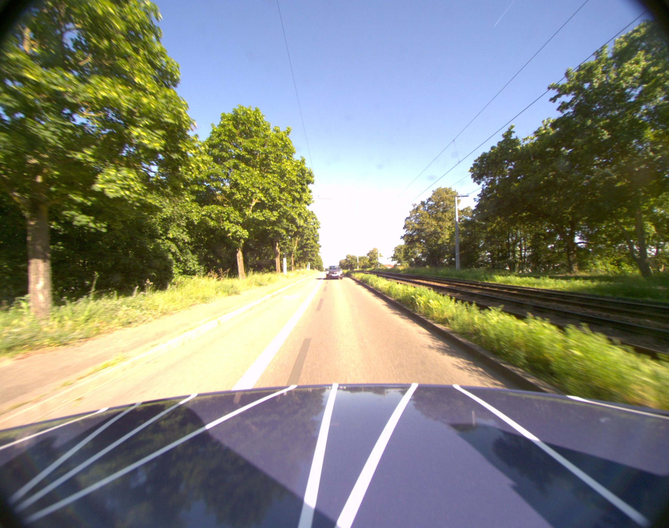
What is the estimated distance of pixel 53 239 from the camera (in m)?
13.0

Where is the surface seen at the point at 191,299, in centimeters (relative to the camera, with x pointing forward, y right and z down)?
(958, -587, 133)

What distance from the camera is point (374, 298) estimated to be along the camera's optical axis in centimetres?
1112

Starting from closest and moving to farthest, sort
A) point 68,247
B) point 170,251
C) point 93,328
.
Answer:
point 93,328, point 68,247, point 170,251

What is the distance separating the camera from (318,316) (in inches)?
305

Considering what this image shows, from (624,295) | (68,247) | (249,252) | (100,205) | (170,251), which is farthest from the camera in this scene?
(249,252)

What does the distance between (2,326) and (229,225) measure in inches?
397

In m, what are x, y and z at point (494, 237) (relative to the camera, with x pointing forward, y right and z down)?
(33.88, 22.86, -4.23)

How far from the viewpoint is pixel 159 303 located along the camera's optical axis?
24.6 feet

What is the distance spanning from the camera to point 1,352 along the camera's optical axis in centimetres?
389

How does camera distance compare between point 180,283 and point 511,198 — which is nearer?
point 180,283

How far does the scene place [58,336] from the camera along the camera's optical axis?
5.06 m

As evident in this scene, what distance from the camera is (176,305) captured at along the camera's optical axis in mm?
8397

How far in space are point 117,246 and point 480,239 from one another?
5453 centimetres

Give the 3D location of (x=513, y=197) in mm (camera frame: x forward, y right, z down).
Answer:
(21239, 16085, -6239)

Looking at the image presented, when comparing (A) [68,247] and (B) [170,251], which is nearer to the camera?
(A) [68,247]

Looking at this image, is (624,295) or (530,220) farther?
(530,220)

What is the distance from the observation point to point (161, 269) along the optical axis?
12654mm

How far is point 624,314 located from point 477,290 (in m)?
6.43

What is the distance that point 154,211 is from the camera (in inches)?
307

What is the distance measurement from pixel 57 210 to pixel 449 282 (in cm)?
2027

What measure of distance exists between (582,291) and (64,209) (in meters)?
17.7

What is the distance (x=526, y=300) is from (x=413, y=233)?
3208 cm
